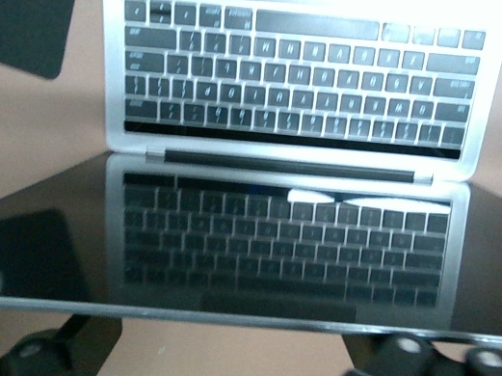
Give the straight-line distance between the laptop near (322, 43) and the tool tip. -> It measures 19.3 cm.
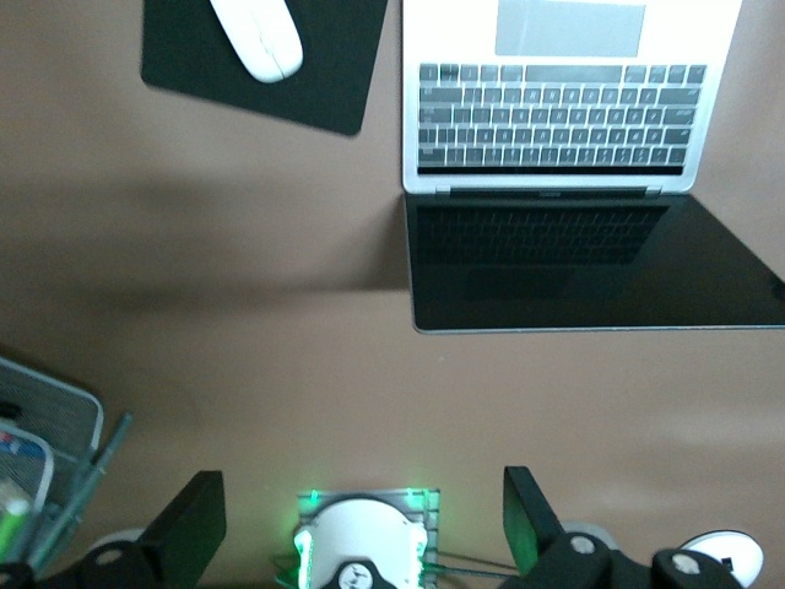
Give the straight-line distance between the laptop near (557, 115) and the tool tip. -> It measures 41.5 cm.
